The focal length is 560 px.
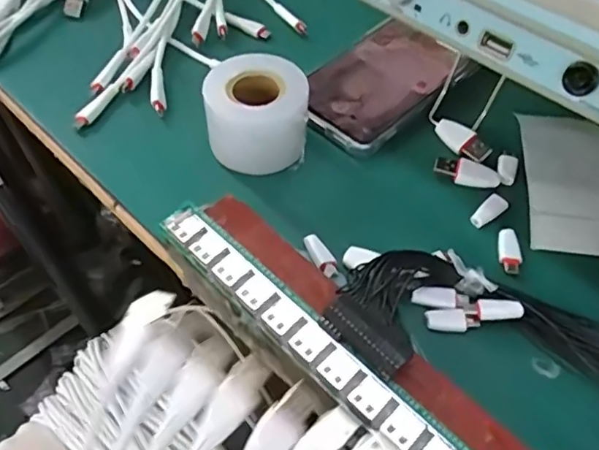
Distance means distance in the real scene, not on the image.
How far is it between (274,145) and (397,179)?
0.244ft

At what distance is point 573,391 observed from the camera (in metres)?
0.250

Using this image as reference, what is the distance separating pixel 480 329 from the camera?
268mm

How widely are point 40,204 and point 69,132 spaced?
1029 mm

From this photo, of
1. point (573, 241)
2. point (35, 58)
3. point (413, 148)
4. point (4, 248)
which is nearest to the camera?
point (573, 241)

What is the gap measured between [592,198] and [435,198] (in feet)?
0.288

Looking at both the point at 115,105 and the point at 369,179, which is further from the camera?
the point at 115,105

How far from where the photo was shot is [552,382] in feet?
0.835

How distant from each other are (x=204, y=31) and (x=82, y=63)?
8.9 cm

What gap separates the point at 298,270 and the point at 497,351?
10.1cm

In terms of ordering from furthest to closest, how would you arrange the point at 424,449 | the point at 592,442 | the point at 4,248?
the point at 4,248
the point at 592,442
the point at 424,449

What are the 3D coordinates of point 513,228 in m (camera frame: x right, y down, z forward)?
(0.114, 0.002, 0.301)

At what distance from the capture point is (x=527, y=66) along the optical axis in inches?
9.52

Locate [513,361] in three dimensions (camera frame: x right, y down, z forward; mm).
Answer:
(100, 63, 262)

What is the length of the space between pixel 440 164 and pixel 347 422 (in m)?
0.168

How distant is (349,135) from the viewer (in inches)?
13.35

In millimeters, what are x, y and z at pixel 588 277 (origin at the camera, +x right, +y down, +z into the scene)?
(150, 27, 291)

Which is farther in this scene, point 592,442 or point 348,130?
point 348,130

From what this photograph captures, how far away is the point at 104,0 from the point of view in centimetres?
43.8

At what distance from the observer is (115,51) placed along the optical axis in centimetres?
38.4

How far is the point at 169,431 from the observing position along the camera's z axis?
21.5cm

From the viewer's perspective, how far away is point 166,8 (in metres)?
0.411

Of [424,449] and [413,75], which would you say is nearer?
[424,449]
